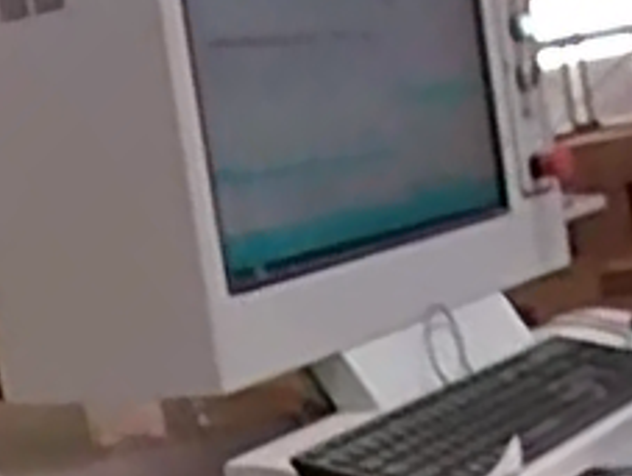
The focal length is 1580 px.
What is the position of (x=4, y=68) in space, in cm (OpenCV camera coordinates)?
(-23.8, -13.0, 119.3)

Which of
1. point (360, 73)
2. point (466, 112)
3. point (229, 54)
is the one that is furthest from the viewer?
point (466, 112)

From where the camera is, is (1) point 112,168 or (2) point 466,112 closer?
(1) point 112,168

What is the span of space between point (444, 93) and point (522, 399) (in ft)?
1.060

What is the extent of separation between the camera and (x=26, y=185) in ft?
4.014

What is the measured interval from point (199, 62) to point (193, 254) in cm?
14.3

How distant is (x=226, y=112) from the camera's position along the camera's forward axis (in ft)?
3.634

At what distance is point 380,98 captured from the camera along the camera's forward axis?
1267 millimetres

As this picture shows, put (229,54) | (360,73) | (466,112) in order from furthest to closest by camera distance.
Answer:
(466,112) → (360,73) → (229,54)

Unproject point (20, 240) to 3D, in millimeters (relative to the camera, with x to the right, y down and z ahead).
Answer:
(-235, 2, 1246)

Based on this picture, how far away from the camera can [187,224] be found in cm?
114.7

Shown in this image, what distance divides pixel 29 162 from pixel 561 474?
1.538 feet

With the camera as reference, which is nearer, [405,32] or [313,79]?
[313,79]

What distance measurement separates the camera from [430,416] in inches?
45.59

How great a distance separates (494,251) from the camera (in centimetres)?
144.4

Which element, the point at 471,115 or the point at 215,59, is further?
the point at 471,115

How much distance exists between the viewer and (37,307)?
1257 millimetres

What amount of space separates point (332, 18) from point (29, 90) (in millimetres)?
237

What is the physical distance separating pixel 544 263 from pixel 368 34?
385mm

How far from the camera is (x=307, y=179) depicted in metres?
1.184

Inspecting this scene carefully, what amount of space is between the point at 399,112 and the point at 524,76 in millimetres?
231

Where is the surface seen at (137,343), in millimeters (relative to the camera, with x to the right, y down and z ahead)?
(-138, 82, 1216)

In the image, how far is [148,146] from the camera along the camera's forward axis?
1149 millimetres
